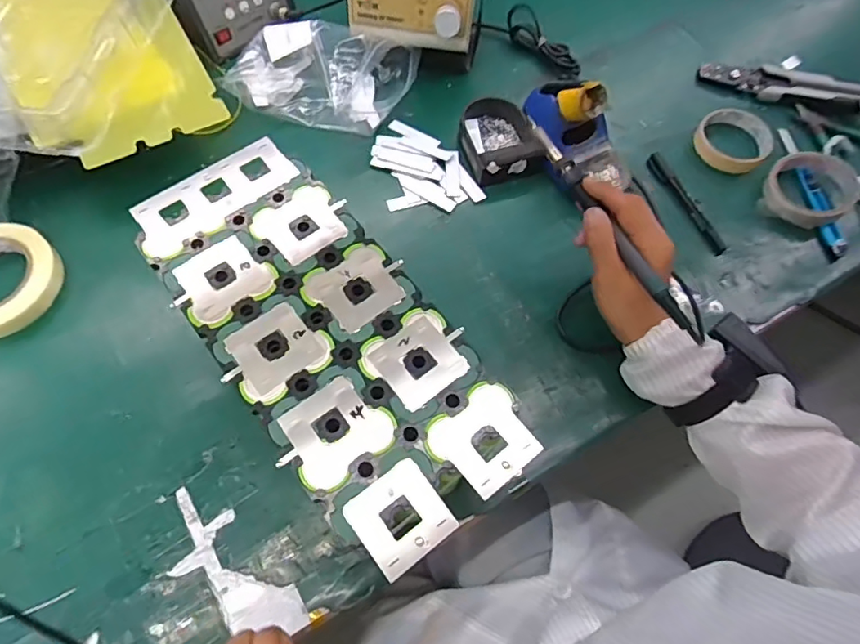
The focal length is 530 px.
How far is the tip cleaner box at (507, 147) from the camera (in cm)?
60.8
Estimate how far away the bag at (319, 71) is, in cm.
61.4
